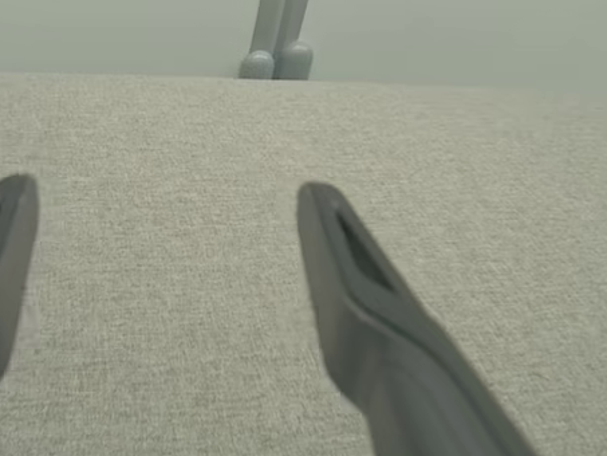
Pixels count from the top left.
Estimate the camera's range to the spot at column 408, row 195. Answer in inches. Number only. 13.3
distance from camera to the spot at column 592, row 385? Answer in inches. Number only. 10.8
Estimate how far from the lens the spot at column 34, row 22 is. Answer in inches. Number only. 23.9
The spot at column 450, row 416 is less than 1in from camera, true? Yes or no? no
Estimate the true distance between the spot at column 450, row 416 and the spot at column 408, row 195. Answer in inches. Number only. 10.6
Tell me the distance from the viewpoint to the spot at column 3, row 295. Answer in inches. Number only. 3.1
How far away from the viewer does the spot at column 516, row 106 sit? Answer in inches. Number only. 18.6
